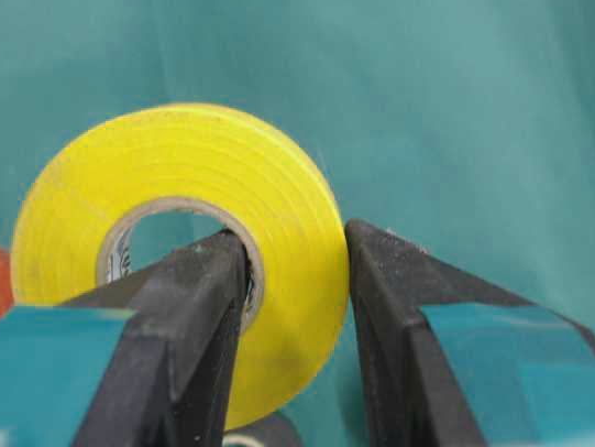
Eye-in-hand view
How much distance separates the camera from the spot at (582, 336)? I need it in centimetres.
~8.4 centimetres.
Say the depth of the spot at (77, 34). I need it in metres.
~0.350 metres.
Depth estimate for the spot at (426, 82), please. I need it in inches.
~14.0 inches.
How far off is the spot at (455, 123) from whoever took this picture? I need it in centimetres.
~35.5 centimetres.
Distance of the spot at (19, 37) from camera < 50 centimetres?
Yes.
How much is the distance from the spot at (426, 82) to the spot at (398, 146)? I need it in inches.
~1.4 inches.
